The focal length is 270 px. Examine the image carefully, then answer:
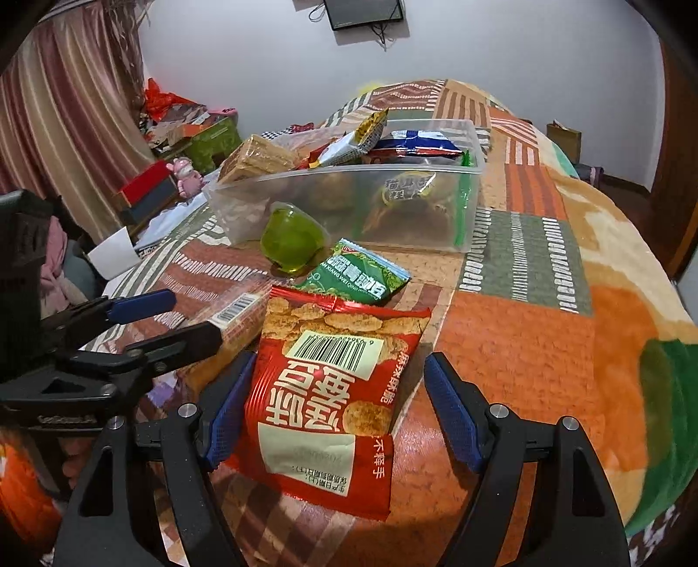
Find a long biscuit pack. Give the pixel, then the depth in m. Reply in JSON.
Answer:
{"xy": [238, 316], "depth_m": 0.153}

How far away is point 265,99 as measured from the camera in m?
1.423

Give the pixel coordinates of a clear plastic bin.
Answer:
[473, 201]

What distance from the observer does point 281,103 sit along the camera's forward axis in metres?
1.435

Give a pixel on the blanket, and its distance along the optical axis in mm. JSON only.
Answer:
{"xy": [524, 349], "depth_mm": 120}

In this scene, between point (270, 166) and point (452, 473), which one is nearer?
point (452, 473)

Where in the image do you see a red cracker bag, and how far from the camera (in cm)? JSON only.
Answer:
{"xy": [332, 401], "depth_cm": 9.1}

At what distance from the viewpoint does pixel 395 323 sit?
11.3 cm

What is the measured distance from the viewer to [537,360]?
0.370 feet

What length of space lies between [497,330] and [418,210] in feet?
0.327

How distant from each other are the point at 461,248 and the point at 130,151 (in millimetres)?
1993

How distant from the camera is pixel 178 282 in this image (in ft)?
0.876

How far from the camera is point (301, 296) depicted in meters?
0.140

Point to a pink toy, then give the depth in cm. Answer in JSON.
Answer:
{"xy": [186, 175], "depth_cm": 94.2}

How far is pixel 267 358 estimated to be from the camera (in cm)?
10.6

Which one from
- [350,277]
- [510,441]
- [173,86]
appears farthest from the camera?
[173,86]

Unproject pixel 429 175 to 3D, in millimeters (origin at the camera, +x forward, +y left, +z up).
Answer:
(158, -58, 74)

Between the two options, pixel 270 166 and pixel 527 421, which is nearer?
pixel 527 421

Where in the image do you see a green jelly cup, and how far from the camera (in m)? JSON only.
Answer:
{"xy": [290, 242], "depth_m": 0.201}

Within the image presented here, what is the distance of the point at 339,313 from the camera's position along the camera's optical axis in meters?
0.124

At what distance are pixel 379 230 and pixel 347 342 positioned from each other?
12.7 cm

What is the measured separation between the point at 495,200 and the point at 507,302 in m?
0.147

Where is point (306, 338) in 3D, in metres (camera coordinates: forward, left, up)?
(0.112, 0.014, -0.021)
